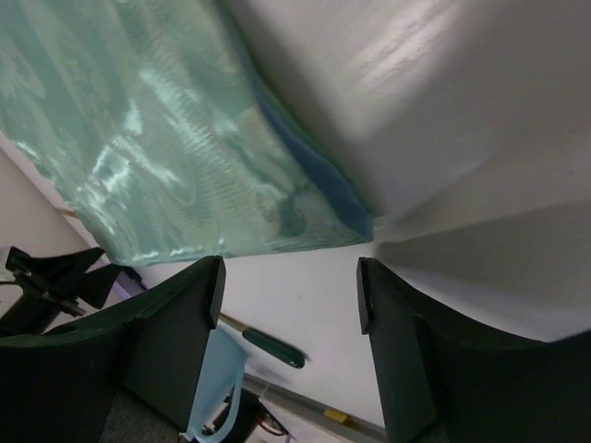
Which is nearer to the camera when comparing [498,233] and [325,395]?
[498,233]

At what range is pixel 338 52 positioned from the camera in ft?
0.325

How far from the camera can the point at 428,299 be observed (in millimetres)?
98

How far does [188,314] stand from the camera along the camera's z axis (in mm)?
113

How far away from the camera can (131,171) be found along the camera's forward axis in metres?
0.260

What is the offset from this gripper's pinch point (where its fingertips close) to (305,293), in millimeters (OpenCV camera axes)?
(7, 24, 63)

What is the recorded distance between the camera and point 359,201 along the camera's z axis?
0.132 meters

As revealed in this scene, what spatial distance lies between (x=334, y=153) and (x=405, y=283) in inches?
1.93

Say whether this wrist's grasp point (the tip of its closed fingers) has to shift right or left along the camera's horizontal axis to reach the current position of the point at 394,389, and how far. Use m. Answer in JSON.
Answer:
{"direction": "right", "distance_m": 0.031}

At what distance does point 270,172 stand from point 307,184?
19 mm

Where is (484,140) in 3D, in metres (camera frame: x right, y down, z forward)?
(0.044, -0.019, 0.089)

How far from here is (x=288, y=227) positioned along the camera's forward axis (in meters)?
0.159

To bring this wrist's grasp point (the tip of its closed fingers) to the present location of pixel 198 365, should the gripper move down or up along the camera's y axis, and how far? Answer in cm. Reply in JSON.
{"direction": "down", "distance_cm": 3.2}

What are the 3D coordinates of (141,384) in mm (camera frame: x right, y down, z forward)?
(-37, 38, 82)

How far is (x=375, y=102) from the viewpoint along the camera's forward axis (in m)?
0.102

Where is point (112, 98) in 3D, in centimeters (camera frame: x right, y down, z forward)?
(-10.9, -6.9, 20.5)

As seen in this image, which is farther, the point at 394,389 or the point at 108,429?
the point at 394,389

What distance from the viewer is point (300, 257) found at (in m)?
0.188

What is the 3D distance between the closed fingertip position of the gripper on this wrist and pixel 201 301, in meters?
0.038

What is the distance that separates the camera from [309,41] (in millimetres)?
103

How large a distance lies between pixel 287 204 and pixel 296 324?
13.4 centimetres

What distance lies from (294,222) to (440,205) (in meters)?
0.064

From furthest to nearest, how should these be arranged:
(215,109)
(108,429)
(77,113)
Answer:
(77,113) → (215,109) → (108,429)

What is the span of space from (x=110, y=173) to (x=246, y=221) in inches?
6.97

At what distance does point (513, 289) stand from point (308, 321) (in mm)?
147

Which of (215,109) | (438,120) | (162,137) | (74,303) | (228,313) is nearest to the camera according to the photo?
(438,120)

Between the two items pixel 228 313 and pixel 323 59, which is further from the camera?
pixel 228 313
